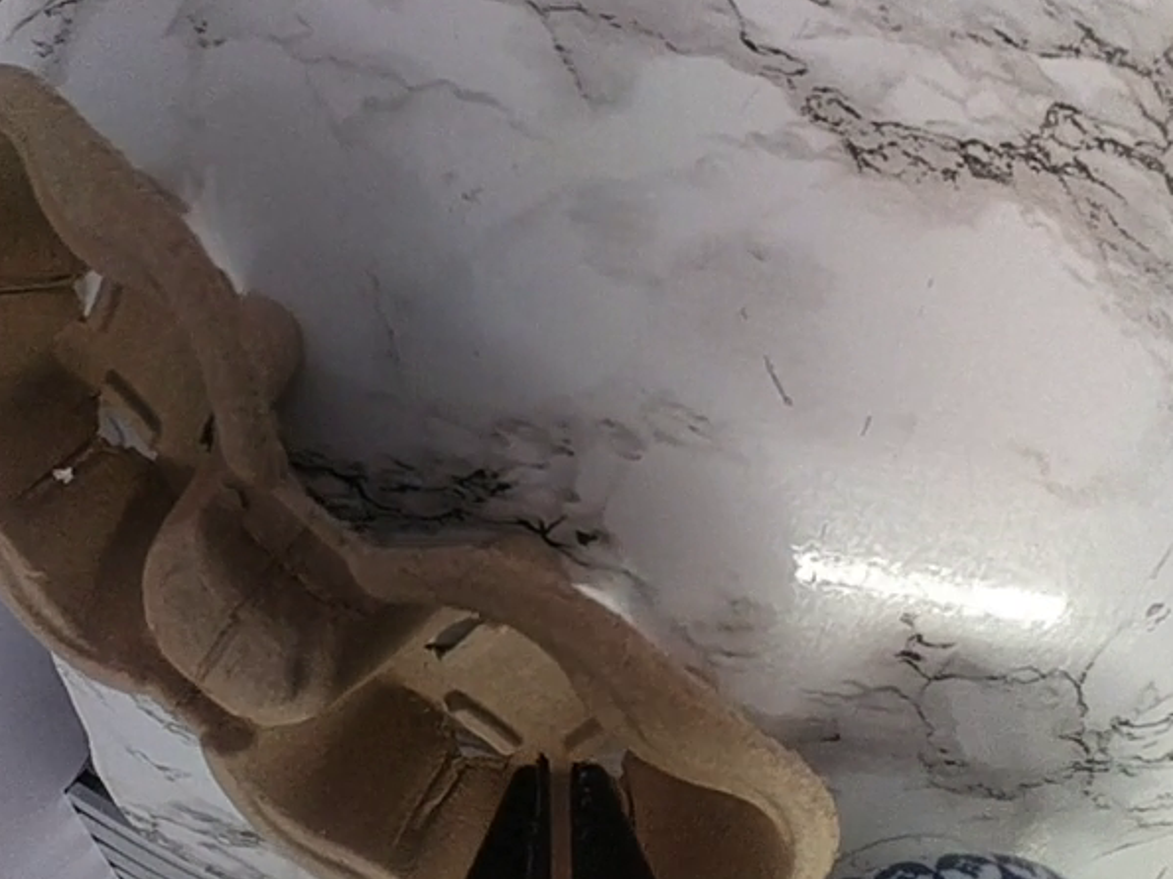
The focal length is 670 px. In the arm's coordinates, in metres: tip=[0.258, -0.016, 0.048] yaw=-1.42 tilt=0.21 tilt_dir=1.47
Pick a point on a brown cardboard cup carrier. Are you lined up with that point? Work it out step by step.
Brown cardboard cup carrier: pixel (373, 710)
Going straight down, the gripper lands at: (601, 637)
Gap right in the picture ≈ -0.049 m
Gap up in the picture ≈ -0.021 m
Picture right, in the arm's axes = (cos(yaw), sin(yaw)) = (cos(-1.42), sin(-1.42)) = (0.150, -0.989)
Picture up, in the arm's axes = (-sin(yaw), cos(yaw)) = (0.989, 0.150)
Move = gap right × picture right + gap up × picture up = -0.049 × (0.150, -0.989) + (-0.021) × (0.989, 0.150) = (-0.028, 0.045) m
New position = tip + move = (0.258, -0.016) + (-0.028, 0.045) = (0.230, 0.029) m
Length of the move = √((-0.028)² + 0.045²) = 0.053 m
Lined up (within 0.02 m)? 0.053 ≥ 0.02, so no
